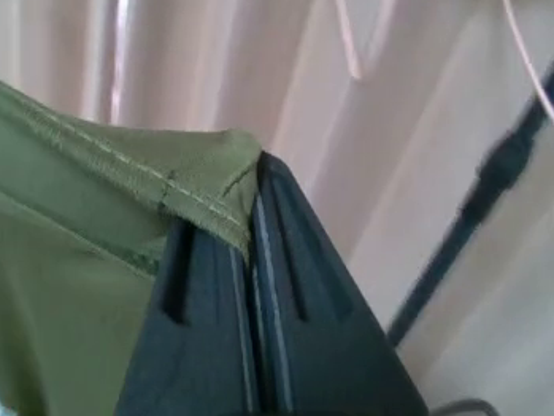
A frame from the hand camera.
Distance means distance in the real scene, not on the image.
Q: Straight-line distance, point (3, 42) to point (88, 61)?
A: ~145 mm
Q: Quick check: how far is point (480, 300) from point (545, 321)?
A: ~96 mm
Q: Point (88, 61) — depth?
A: ~833 mm
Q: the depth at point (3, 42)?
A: ~806 mm
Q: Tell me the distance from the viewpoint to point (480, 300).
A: ~893 mm
